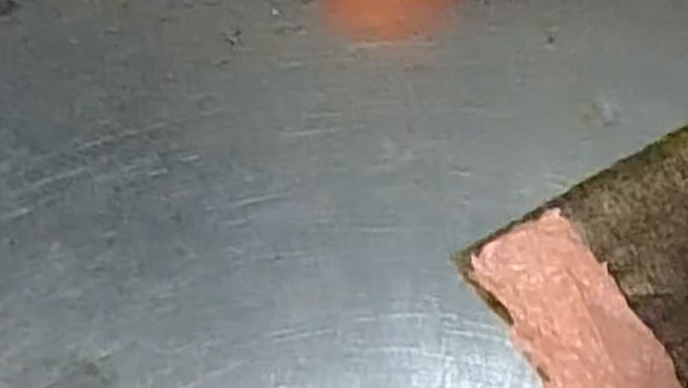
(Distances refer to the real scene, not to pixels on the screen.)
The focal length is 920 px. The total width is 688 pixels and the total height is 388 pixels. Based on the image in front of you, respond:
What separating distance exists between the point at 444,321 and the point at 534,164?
10.8 cm

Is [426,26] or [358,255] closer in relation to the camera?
[358,255]

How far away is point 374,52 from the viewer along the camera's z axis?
0.59 meters

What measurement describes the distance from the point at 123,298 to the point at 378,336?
14.8 centimetres

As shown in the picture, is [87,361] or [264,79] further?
[264,79]

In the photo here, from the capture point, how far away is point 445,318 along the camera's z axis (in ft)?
1.64

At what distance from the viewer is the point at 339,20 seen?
611mm

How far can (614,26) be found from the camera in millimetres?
572

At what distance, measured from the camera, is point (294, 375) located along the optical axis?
0.50m

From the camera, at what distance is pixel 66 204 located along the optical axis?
578 mm

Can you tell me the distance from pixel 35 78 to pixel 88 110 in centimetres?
5.2

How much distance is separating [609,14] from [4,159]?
1.282 ft

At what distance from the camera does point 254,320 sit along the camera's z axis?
51.8cm

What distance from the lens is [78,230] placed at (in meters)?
0.57

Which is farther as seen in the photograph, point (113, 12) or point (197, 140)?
point (113, 12)

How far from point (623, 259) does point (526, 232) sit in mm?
55

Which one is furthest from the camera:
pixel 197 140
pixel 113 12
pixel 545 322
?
pixel 113 12

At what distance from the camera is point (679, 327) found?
1.558ft

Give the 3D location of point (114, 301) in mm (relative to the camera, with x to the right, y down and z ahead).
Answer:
(-127, 60, 541)

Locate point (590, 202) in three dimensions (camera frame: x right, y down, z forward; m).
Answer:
(0.140, 0.005, 0.513)

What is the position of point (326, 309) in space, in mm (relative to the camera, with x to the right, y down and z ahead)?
(-9, 63, 514)

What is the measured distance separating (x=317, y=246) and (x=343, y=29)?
0.518 feet

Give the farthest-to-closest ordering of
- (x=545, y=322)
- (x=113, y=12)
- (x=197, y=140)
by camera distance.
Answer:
(x=113, y=12), (x=197, y=140), (x=545, y=322)
